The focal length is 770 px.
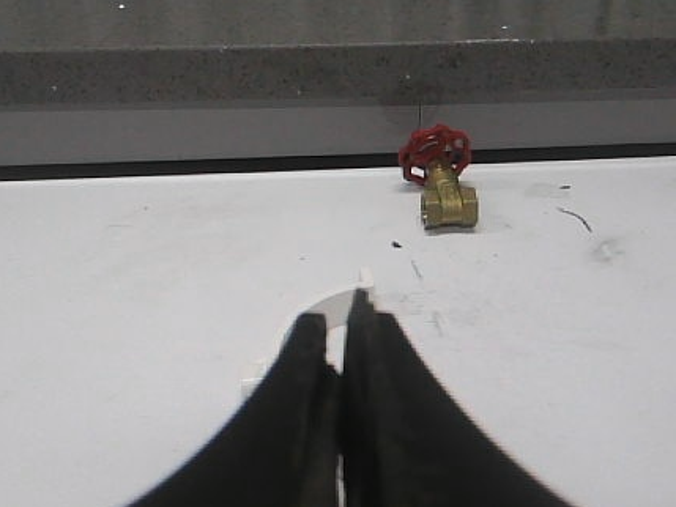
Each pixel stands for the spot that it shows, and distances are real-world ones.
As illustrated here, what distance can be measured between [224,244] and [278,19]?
20.1 cm

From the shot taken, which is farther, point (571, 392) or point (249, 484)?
point (571, 392)

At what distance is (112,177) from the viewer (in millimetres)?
576

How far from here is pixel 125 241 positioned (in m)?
0.493

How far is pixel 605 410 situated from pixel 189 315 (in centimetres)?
21.6

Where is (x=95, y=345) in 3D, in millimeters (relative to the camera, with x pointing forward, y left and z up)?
(405, 124, -47)

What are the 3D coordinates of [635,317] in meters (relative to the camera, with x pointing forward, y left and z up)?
(0.422, -0.161, -0.034)

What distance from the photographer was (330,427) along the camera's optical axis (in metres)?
0.102

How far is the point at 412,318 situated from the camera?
42.1cm

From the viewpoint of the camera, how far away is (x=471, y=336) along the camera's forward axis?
1.342 ft

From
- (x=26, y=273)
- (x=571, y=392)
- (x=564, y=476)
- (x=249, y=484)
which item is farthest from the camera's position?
(x=26, y=273)

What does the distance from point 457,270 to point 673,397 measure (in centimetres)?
14.0

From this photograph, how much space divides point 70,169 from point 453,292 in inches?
12.08

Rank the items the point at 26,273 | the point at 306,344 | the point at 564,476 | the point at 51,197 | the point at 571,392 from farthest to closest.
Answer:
the point at 51,197 > the point at 26,273 > the point at 571,392 > the point at 564,476 > the point at 306,344

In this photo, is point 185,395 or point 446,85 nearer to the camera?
point 185,395

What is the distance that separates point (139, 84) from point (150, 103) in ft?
0.052

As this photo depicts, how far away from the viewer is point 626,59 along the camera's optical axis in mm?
546

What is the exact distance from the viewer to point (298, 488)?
76mm

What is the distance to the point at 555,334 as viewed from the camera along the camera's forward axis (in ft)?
1.344

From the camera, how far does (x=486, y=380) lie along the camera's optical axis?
0.379m

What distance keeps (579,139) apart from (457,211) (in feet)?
0.529

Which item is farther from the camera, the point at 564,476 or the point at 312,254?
the point at 312,254

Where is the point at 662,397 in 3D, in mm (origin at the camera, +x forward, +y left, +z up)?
(368, -152, -67)
